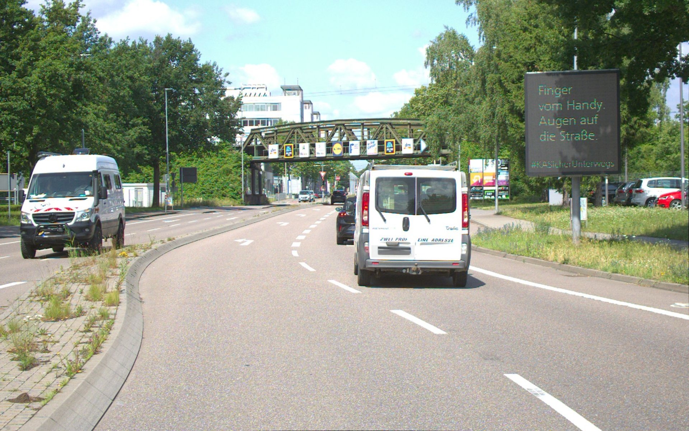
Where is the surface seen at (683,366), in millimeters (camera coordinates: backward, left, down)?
(-11231, -3118, 1405)

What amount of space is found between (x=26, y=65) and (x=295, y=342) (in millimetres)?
63603

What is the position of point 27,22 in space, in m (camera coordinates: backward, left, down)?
(-70.75, 18.12, -10.77)

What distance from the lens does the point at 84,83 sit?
7155cm

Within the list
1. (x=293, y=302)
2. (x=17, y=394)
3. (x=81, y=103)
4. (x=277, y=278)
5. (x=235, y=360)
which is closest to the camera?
(x=17, y=394)

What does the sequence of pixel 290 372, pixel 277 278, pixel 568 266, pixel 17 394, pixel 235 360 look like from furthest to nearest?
pixel 568 266
pixel 277 278
pixel 235 360
pixel 290 372
pixel 17 394

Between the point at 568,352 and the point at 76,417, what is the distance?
5.96m

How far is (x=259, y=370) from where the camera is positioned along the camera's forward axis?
10.7 meters

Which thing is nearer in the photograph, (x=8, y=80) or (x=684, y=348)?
(x=684, y=348)

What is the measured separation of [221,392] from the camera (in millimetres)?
9533

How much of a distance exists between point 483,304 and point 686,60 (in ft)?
64.7

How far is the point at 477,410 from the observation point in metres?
8.83

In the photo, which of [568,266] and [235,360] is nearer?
[235,360]

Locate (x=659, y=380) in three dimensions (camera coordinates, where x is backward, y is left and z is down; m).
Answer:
(-10.25, -2.65, 1.41)

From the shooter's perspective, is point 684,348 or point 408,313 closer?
point 684,348

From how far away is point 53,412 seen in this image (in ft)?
25.1

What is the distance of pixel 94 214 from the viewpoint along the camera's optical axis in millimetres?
32084

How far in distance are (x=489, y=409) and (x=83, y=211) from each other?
24374 millimetres

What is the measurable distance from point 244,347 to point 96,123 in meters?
59.7

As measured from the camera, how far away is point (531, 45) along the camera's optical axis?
6476cm

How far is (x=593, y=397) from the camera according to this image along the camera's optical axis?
30.8 ft

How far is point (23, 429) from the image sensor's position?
7056mm

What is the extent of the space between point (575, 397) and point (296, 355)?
10.5 feet
